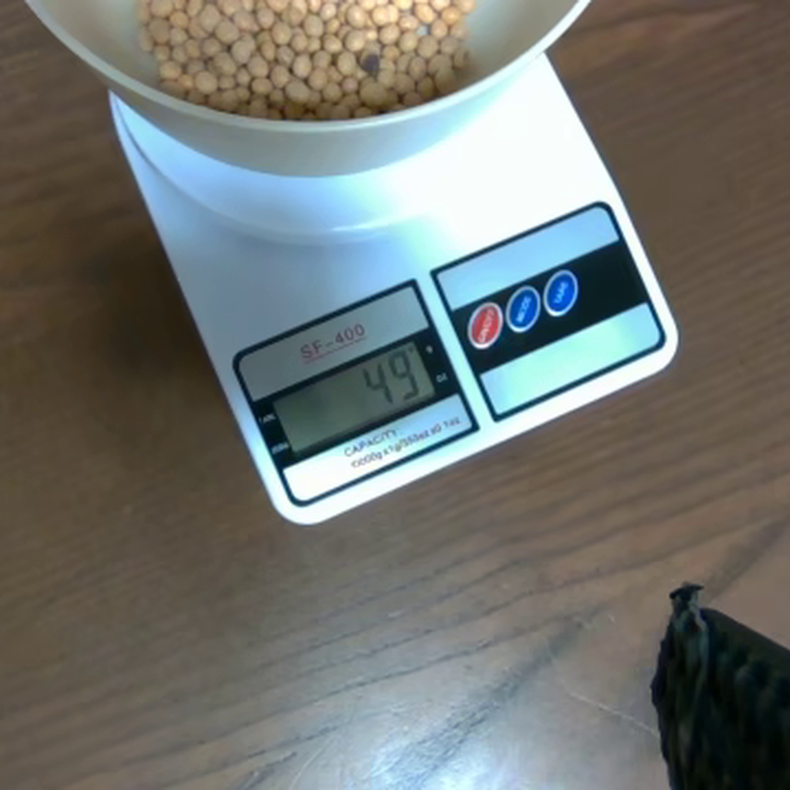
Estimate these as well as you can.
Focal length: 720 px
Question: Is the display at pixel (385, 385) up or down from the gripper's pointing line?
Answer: It's down in the gripper's frame.

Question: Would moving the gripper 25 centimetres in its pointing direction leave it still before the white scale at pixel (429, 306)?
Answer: no

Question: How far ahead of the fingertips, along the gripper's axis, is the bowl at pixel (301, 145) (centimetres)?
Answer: 11.1 centimetres.

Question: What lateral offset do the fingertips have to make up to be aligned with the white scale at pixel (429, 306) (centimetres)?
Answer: Roughly 3.6 centimetres to the right.

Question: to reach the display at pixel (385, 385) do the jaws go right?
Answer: yes

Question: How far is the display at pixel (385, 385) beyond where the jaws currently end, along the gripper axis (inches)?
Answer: About 5.8 inches, forward only.

